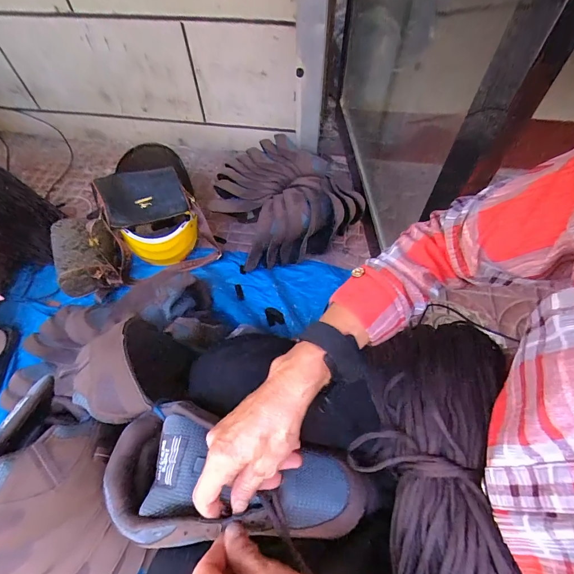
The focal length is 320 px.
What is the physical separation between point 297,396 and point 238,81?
110.2 cm

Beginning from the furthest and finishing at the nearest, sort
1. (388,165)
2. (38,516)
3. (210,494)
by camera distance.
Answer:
(388,165), (38,516), (210,494)

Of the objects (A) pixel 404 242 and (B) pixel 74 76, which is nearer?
(A) pixel 404 242

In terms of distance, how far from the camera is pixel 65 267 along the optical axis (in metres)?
0.838

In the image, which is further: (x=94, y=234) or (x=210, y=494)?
(x=94, y=234)

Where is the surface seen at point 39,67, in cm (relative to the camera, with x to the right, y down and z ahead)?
(-83.7, -74.2, 108.4)

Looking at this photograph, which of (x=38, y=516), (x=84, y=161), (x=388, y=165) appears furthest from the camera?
(x=84, y=161)

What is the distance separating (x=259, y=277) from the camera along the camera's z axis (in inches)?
36.74

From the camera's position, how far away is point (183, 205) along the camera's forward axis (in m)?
0.890

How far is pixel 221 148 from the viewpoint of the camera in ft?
4.112

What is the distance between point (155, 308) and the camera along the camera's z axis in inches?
29.03

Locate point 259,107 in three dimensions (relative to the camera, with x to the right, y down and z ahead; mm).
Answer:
(-96, -637, 1142)

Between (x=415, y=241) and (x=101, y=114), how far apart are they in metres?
1.319

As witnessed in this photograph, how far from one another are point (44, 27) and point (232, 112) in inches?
22.89

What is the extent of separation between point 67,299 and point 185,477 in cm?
85.7

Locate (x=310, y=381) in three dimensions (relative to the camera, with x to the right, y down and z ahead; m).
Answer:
(0.019, 0.077, 0.261)

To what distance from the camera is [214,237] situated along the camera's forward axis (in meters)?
1.021

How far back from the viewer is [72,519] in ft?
0.975

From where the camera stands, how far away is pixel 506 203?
9.57 inches

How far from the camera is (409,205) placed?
1.085m

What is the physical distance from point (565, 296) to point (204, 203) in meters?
1.214

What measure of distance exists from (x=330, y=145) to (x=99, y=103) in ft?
2.828

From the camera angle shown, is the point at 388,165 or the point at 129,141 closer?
the point at 388,165
